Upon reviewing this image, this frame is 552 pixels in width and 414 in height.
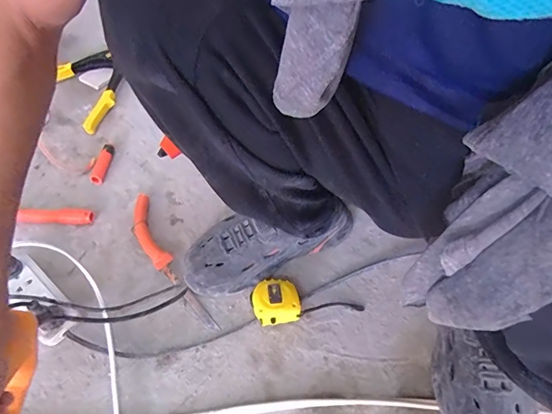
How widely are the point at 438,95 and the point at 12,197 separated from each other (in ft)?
1.107

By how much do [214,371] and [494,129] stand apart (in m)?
0.452

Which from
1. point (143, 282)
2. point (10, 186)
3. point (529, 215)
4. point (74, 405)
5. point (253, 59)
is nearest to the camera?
point (529, 215)

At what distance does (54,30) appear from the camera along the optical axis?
324mm

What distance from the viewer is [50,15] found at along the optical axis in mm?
307

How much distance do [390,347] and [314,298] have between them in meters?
0.124

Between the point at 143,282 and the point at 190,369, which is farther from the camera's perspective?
the point at 143,282

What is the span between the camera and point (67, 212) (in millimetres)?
650

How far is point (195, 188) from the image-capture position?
716 mm

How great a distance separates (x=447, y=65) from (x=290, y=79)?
97 millimetres

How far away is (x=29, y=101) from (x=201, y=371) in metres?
0.381

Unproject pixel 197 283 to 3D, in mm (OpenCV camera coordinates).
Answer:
(-115, 112, 571)

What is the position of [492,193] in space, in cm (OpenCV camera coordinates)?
(12.5, -0.7, 23.2)

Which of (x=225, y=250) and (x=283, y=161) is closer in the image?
(x=283, y=161)

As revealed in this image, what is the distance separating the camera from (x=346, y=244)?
642 mm

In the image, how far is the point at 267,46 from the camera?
0.935ft

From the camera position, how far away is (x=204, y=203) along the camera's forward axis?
69.4 centimetres

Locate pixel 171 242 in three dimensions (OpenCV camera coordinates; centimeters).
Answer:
(-17.0, 5.7, 63.7)

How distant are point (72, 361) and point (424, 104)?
0.536m

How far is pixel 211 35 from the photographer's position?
0.261 metres

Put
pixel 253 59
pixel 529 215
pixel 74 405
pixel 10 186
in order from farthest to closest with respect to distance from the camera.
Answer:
pixel 74 405 → pixel 10 186 → pixel 253 59 → pixel 529 215

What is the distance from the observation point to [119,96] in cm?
84.3

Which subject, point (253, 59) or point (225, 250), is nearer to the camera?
point (253, 59)
